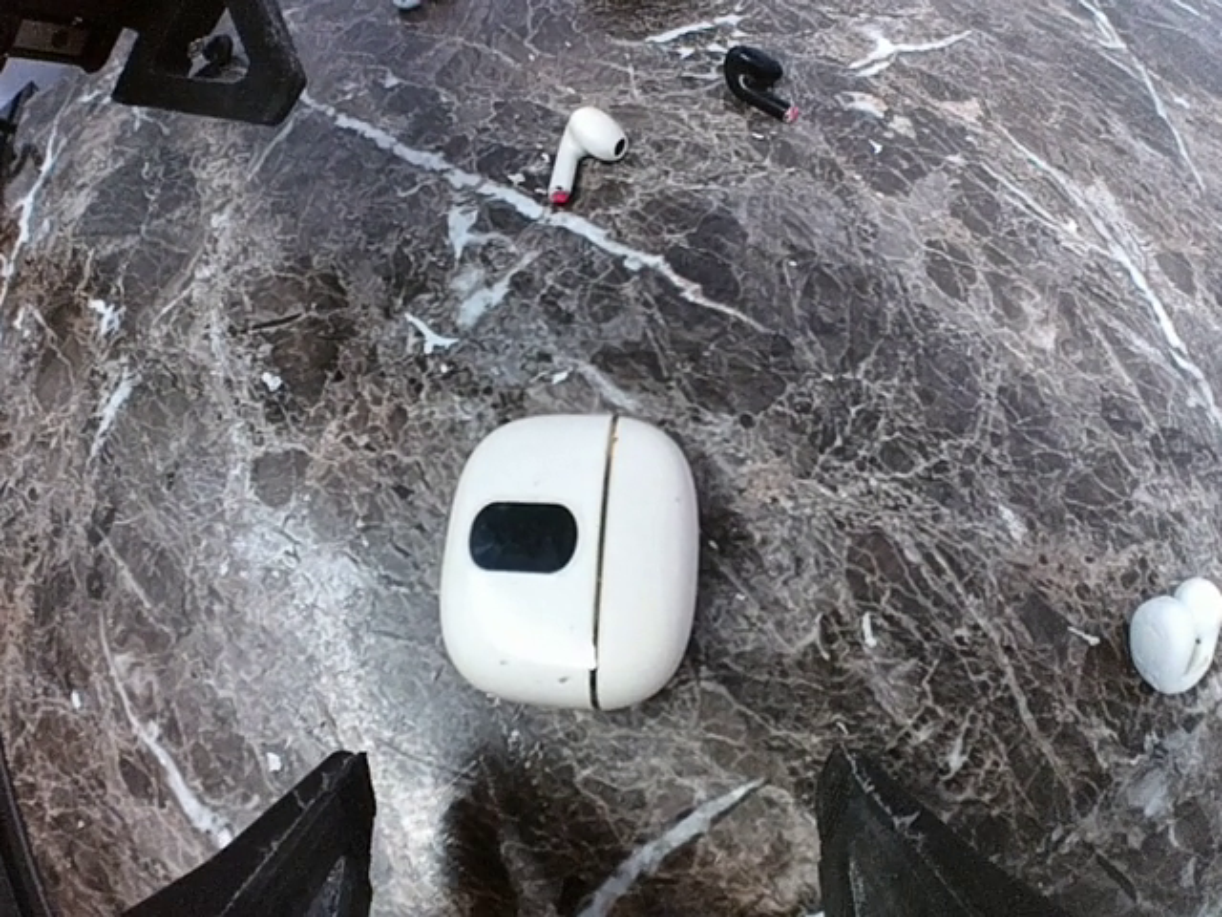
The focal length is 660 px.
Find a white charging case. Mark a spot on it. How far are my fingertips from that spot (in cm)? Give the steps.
Where the fingertips would meet: at (595, 792), depth ~ 9.4 cm
White charging case: at (569, 558), depth ~ 10.5 cm
Ahead = object depth - fingertip depth = 10.5 - 9.4 = 1.1 cm
Right of the fingertips ~ -0.4 cm
Down from the fingertips ~ -3.6 cm
Total distance = sqrt(ahead**2 + right**2 + down**2) = sqrt(1.1**2 + (-0.4)**2 + (-3.6)**2) = 3.8 cm
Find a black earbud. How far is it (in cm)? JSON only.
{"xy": [760, 81], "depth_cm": 17.5}
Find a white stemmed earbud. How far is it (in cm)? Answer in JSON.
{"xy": [583, 144], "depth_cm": 16.7}
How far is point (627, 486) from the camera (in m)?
0.110
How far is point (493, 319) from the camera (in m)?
0.156
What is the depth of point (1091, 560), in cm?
11.1
